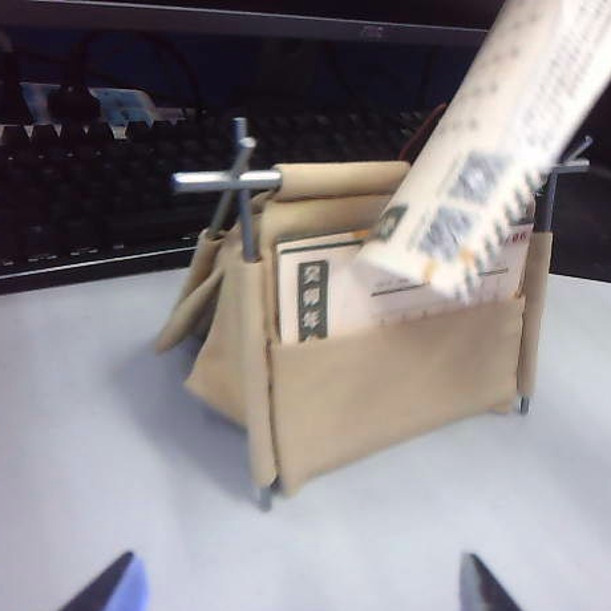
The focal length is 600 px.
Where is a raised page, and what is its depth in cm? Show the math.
Pixel: (520, 132)
Opposite edges: (450, 104), (551, 168)
Size in the image = sqrt((551 - 450)^2 + (168 - 104)^2) = 120 px
True size: about 4.6 cm
Distance = focal length * true size / size in the image = 600 * 4.6 / 120 = 23.0 cm
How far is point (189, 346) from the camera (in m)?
0.367
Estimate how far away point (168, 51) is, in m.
0.545
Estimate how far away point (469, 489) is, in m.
0.339
